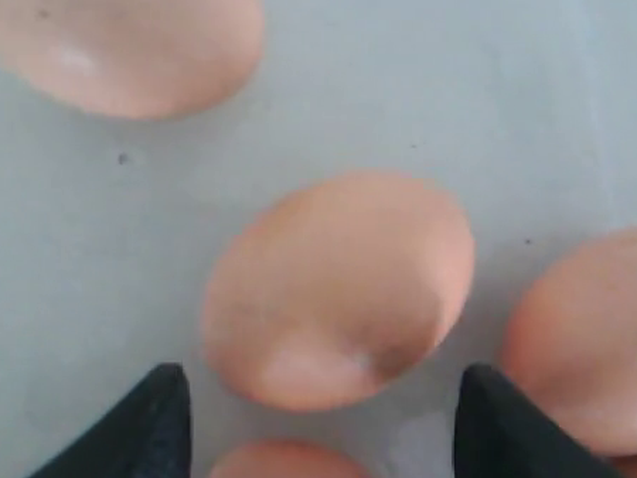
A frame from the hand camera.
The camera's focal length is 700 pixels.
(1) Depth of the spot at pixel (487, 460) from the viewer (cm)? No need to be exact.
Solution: 10 centimetres
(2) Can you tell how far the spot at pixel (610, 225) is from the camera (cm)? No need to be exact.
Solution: 17 centimetres
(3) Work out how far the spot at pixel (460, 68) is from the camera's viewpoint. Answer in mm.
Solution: 166 millimetres
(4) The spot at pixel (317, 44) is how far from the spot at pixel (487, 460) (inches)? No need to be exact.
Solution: 4 inches
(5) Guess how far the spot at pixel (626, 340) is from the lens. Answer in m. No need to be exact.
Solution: 0.13 metres
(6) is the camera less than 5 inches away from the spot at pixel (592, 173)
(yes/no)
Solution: no
